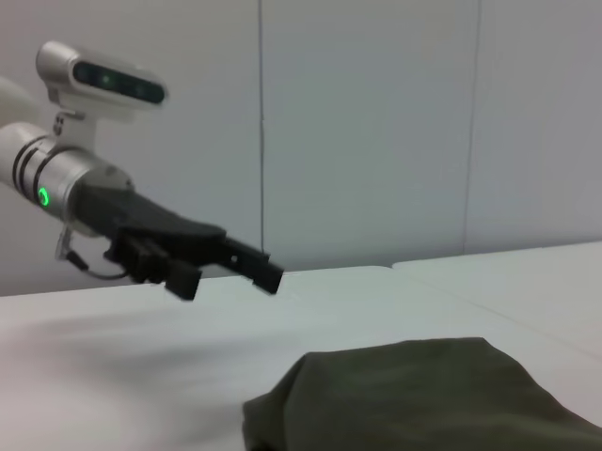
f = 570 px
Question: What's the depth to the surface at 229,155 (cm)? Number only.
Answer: 86.0

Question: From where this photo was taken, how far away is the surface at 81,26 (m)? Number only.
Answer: 0.758

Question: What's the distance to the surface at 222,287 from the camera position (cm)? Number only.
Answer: 79.1

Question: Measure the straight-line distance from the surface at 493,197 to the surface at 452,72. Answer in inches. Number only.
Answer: 9.5

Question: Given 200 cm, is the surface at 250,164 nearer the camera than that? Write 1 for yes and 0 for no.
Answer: 1

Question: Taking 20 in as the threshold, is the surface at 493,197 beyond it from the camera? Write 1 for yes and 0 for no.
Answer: 1

